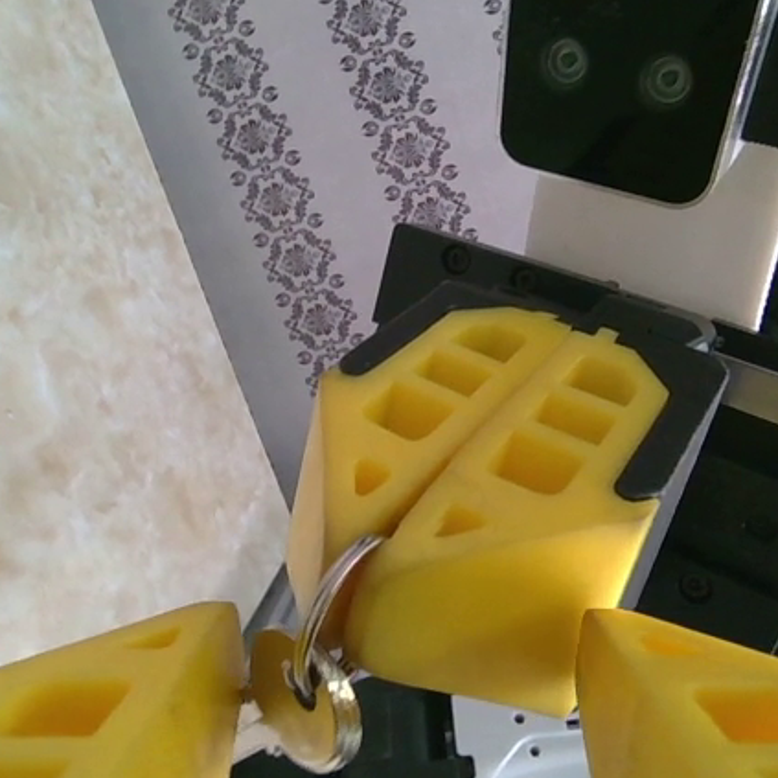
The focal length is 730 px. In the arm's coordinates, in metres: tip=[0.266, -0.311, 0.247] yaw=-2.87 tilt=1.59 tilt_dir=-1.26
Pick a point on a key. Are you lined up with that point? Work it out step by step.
Key: pixel (317, 734)
Spot straight below the gripper: (411, 641)
Offset right in the picture ≈ -0.003 m
Offset up in the picture ≈ -0.014 m
Picture right, in the arm's axes = (cos(yaw), sin(yaw)) = (cos(-2.87), sin(-2.87)) = (-0.963, -0.268)
Picture up, in the arm's axes = (-sin(yaw), cos(yaw)) = (0.268, -0.963)
Move = offset right × picture right + offset up × picture up = -0.003 × (-0.963, -0.268) + (-0.014) × (0.268, -0.963) = (-0.001, 0.014) m
Target = tip + move = (0.266, -0.311) + (-0.001, 0.014) = (0.265, -0.297) m
Length of the move = √((-0.001)² + 0.014²) = 0.014 m
Lined up (within 0.02 m)? 0.014 < 0.02, so yes
